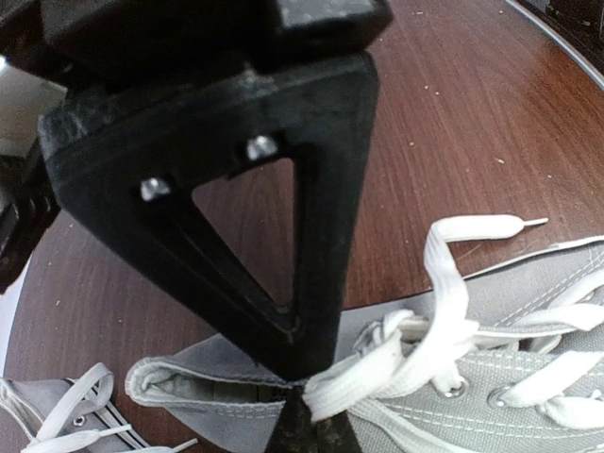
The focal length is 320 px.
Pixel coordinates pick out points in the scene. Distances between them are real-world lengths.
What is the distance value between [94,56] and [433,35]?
30.9 cm

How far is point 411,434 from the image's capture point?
0.075 meters

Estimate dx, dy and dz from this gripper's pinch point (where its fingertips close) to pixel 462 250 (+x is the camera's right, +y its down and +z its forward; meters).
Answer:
(0.077, -0.046, 0.056)

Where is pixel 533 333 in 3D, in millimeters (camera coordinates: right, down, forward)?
(69, 30, 79)

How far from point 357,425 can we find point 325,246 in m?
0.055

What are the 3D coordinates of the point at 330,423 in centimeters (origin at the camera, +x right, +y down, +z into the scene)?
(0.5, 4.9, 7.3)

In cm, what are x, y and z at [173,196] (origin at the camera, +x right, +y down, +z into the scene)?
(-2.6, -0.7, 5.5)

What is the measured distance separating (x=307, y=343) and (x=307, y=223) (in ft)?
0.110

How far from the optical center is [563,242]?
12.8 centimetres

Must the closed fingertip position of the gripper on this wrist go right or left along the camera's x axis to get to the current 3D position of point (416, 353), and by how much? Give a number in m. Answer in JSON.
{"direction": "right", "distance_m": 0.027}

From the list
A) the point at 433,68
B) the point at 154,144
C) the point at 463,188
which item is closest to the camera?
the point at 154,144

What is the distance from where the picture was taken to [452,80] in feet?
0.687

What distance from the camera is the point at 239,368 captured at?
112 mm

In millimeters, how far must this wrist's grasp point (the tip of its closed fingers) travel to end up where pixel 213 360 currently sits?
45

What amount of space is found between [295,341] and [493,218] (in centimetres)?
12.4

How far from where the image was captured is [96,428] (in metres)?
0.131

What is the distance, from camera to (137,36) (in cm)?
3.6

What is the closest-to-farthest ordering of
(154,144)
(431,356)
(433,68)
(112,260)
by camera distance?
(154,144)
(431,356)
(433,68)
(112,260)

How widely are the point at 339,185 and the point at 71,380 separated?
0.245 metres

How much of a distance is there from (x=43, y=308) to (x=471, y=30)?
0.550m

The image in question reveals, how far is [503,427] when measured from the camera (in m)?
0.069

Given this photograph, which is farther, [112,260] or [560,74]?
[112,260]

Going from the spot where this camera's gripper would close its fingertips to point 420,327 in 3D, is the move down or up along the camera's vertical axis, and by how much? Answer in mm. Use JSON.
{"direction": "up", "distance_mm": 27}

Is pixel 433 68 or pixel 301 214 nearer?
pixel 301 214

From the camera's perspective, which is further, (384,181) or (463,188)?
(384,181)

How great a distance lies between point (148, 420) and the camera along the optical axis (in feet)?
0.541

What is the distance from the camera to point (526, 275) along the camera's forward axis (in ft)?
0.334
